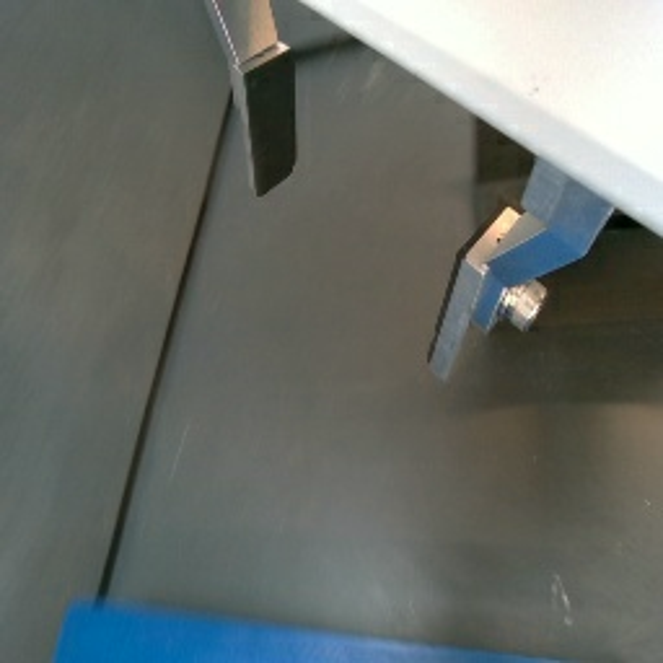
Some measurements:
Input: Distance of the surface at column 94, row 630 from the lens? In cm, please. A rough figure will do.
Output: 17 centimeters
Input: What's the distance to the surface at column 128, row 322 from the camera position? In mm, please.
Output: 267 millimeters
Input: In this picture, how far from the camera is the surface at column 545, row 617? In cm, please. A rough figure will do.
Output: 17 centimeters
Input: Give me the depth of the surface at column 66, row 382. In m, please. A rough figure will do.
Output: 0.24 meters
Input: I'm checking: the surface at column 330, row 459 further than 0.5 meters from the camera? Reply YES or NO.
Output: NO
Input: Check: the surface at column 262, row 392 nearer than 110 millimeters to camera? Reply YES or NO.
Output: NO
